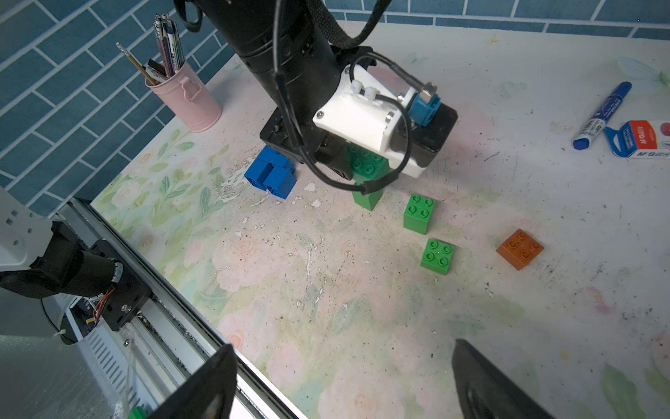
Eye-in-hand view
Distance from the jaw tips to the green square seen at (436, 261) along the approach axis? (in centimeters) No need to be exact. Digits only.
17
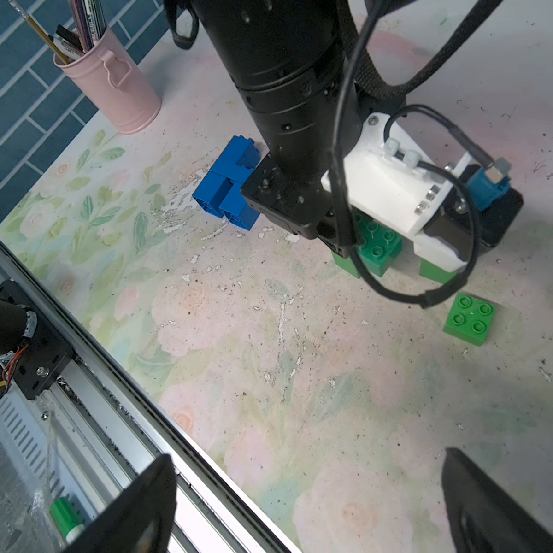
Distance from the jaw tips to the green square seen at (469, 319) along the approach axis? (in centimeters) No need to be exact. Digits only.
16
